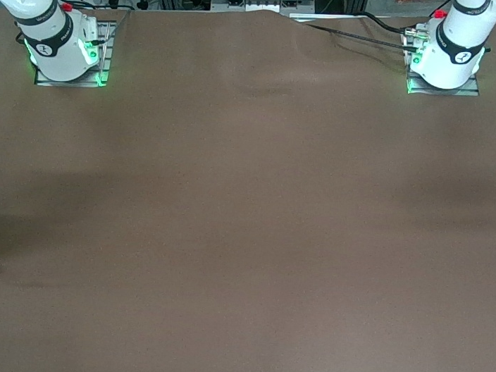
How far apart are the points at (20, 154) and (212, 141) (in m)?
0.49
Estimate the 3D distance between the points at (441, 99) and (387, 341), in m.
0.67
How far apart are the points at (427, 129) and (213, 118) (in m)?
0.56
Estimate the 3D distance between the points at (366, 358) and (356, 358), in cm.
2.0
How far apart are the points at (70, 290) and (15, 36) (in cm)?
76.0
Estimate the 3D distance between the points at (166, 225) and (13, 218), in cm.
37.7
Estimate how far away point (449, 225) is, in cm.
112.4
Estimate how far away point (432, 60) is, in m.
1.20
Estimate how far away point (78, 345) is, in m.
1.03
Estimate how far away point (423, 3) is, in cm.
218.9
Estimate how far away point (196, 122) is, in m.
1.21
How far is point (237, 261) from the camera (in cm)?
109.5
